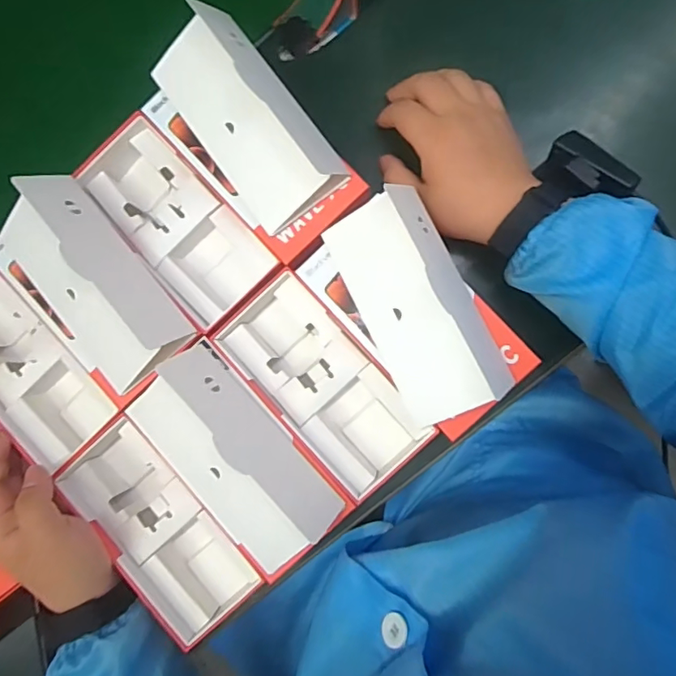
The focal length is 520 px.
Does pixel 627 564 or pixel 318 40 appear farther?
pixel 318 40

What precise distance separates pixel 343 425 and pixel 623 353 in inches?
8.75

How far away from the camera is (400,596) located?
336 millimetres

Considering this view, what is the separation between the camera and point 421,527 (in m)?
0.424

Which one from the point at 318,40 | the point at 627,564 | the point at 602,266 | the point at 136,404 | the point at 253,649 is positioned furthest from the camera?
the point at 253,649

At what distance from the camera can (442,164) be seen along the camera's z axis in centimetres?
40.7

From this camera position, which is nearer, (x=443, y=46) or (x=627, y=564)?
(x=627, y=564)

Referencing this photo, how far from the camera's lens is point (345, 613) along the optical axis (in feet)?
1.198

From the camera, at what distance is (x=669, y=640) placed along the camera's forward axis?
0.656 ft

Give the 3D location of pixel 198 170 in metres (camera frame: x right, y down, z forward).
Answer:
(-0.114, -0.138, 0.429)

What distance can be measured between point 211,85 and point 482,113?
0.211 meters

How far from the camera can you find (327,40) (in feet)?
1.562

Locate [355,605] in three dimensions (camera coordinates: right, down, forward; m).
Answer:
(0.012, 0.183, 0.358)

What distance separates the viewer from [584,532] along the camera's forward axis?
10.63 inches

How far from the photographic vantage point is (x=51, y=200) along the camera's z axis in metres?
0.395

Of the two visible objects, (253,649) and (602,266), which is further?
(253,649)

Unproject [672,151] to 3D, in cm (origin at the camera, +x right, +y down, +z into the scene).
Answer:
(31.1, -17.3, 48.6)

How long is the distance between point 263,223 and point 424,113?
6.04 inches

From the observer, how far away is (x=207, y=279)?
1.548 ft

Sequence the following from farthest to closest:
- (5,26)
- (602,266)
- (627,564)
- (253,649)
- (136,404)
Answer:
(5,26)
(253,649)
(136,404)
(602,266)
(627,564)

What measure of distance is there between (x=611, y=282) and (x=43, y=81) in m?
1.006

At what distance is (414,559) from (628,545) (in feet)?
0.473

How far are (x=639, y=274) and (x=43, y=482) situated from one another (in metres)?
0.463
